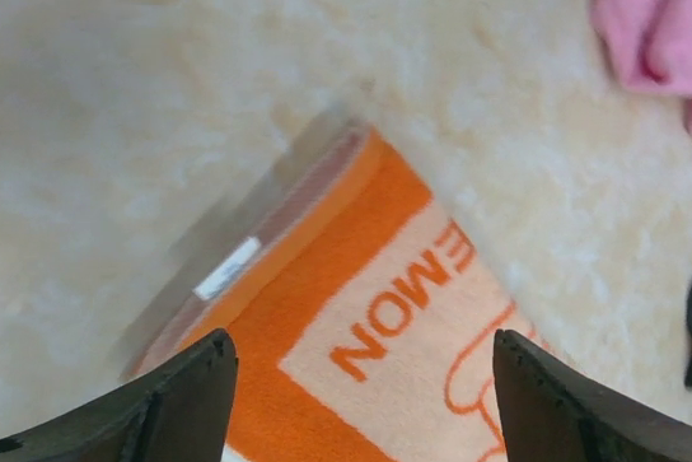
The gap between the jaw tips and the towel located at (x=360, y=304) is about 144 mm.
